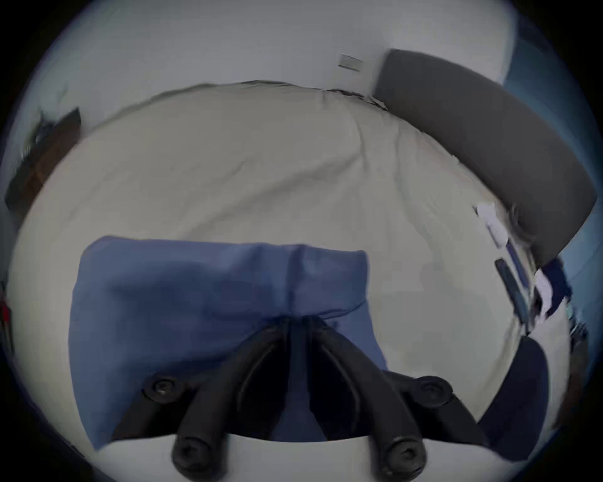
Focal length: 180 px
Query: Camera distance of the spot at pixel x=405, y=213, in cm?
Result: Approx. 21.2 centimetres
Query: I'd like to know the distance between the spot at pixel x=426, y=111 and the spot at pixel x=405, y=213. In cm, please.
Result: Approx. 97.1 centimetres
Query: Looking at this photo, what's the depth of the spot at pixel x=453, y=184, in cm?
Result: Approx. 34.9 centimetres
